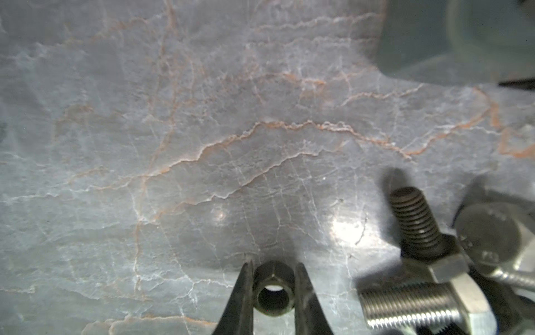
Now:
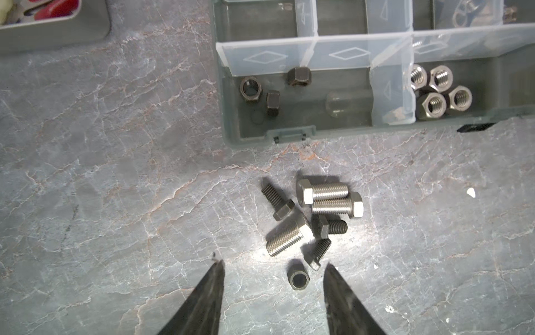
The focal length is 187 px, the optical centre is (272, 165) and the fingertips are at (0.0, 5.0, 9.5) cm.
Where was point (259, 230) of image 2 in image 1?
[349, 266]
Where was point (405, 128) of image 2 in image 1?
out of view
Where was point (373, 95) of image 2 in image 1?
out of view
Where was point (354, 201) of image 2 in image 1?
out of view
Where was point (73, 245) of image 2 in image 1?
[2, 198]
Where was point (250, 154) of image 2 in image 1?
[387, 109]
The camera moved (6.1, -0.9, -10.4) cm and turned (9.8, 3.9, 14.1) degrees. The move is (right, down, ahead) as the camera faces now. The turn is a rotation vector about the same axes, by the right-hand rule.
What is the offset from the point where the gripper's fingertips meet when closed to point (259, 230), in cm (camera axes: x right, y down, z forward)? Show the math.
Match in image 1: (349, 266)
Lens distortion: small
Corrected for the turn = (349, 266) rotated by (-9.8, -3.9, -14.1) degrees = (369, 284)
Parallax in x = 369 − 259 = 110 px
Pixels from centre = 369 − 272 = 97 px
Depth = (focal length × move right − pixels from centre × move ahead) ÷ parallax = (187 × 6.1 − 97 × (-10.4)) ÷ 110 = (1140.7 − (-1008.8)) ÷ 110 = 2149.5 ÷ 110 = 19.5 cm
Right of the camera ≈ -1.4 cm
Down from the camera ≈ 6.3 cm
From the fingertips = (right, down, depth) − fingertips = (-1.4, 6.3, 19.5) − (0.0, 5.0, 9.5) = (-1.4, 1.3, 10.0) cm
Between the fingers? no
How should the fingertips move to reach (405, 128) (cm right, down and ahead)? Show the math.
Match in image 1: out of view, so can't triangulate
Estimated depth ≈ 15.1 cm
Right of the camera ≈ 10.8 cm
Down from the camera ≈ -2.8 cm
From the fingertips = (right, down, depth) − fingertips = (10.8, -2.8, 15.1) − (0.0, 5.0, 9.5) = (10.8, -7.8, 5.6) cm
Between the fingers? no
